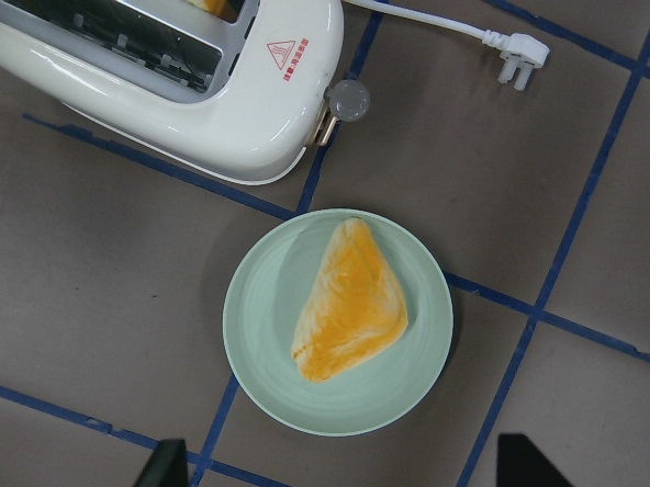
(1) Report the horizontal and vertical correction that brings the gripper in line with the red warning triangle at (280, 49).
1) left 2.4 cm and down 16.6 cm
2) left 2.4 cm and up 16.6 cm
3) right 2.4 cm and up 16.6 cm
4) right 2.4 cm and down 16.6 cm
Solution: 2
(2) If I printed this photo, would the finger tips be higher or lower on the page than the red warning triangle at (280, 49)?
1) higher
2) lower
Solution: 2
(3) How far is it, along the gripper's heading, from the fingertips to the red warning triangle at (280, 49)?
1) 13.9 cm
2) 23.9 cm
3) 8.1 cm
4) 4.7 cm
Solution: 1
